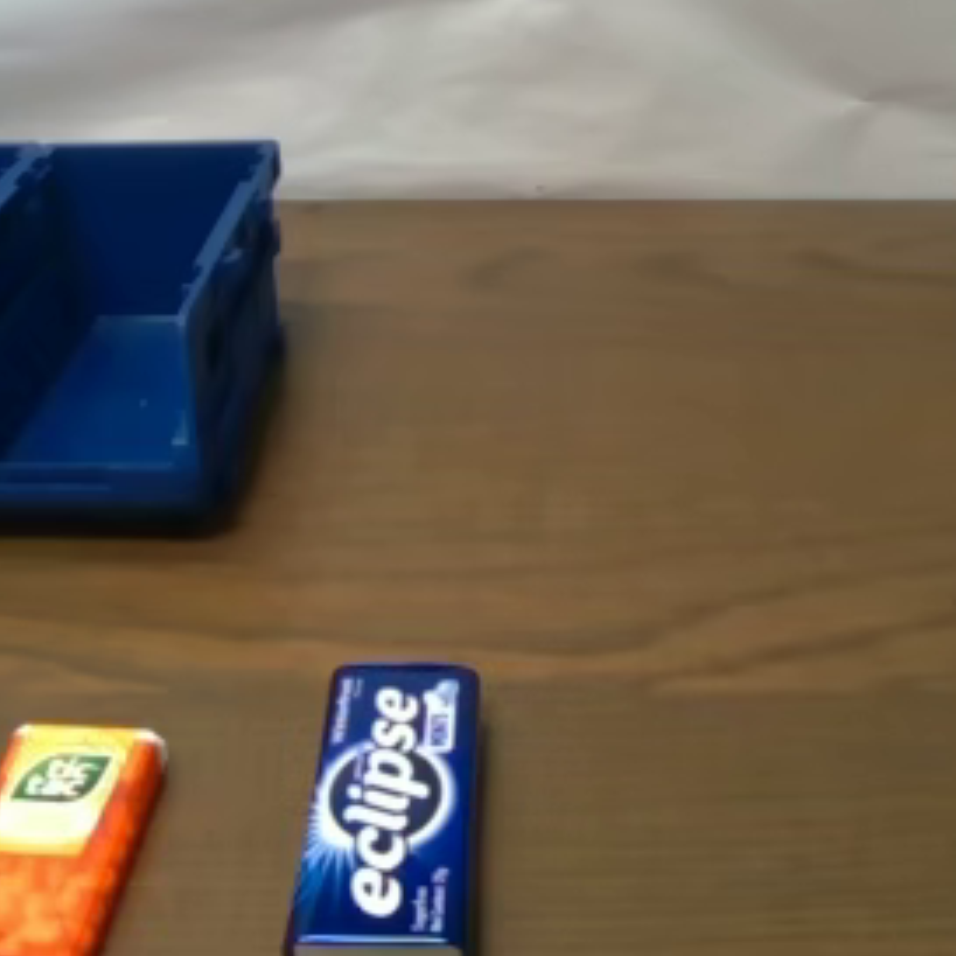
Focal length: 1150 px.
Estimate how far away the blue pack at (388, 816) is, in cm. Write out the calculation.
True span ≈ 3.7 cm
Edges: (309, 815), (473, 819)
Apparent span = √((473 − 309)² + (819 − 815)²) = 164 px
Depth = focal length × true span / apparent span = 1150 × 3.7 / 164 = 25.9 cm
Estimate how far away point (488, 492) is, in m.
0.403
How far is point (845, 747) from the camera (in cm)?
30.5
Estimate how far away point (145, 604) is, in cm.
35.4
